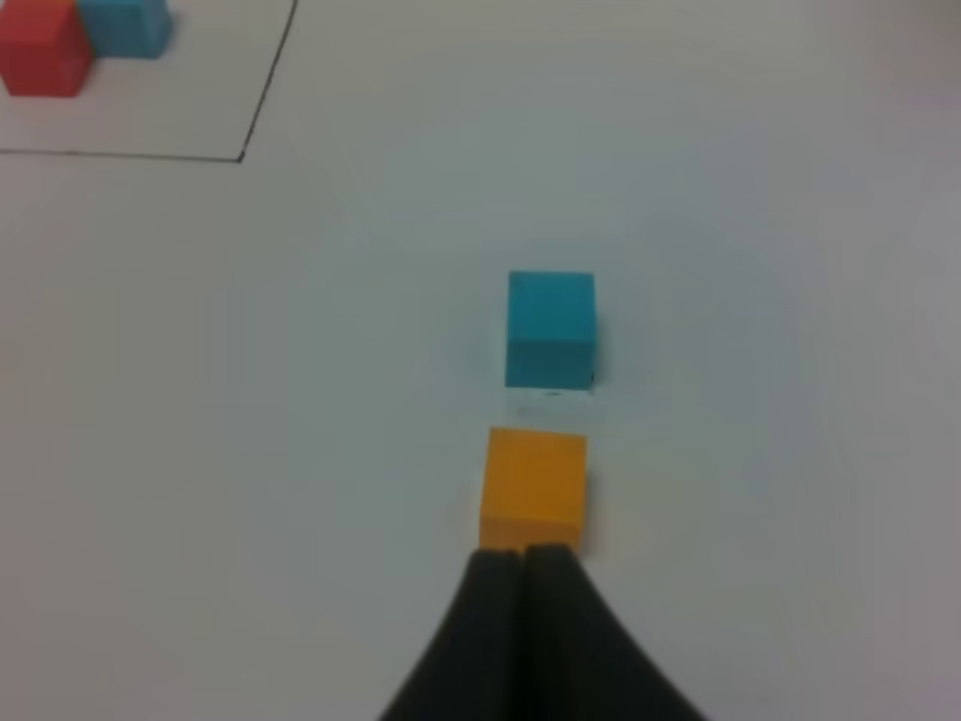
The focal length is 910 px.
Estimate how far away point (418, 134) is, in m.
0.541
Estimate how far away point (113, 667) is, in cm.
34.6
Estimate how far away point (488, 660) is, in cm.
8.8
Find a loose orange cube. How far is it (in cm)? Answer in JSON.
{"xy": [533, 487], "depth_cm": 36.1}
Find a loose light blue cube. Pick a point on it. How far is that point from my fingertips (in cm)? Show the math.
Where the fingertips would meet: pixel (502, 589), depth ~ 12.0 cm
Loose light blue cube: pixel (550, 328), depth ~ 40.8 cm
Forward = object depth - fingertip depth = 40.8 - 12.0 = 28.8 cm
Right of the fingertips ~ 2.7 cm
Down from the fingertips ~ -4.5 cm
Distance = sqrt(forward**2 + right**2 + down**2) = sqrt(28.8**2 + 2.7**2 + (-4.5)**2) = 29.3 cm
